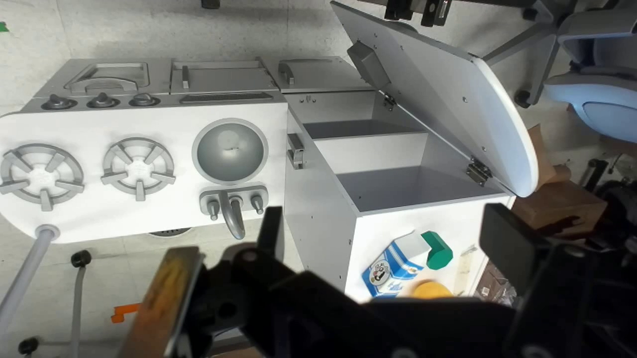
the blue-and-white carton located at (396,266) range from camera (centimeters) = 49.8
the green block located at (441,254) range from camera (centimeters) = 51.0
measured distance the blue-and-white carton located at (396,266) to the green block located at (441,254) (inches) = 2.6
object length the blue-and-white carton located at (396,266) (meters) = 0.109
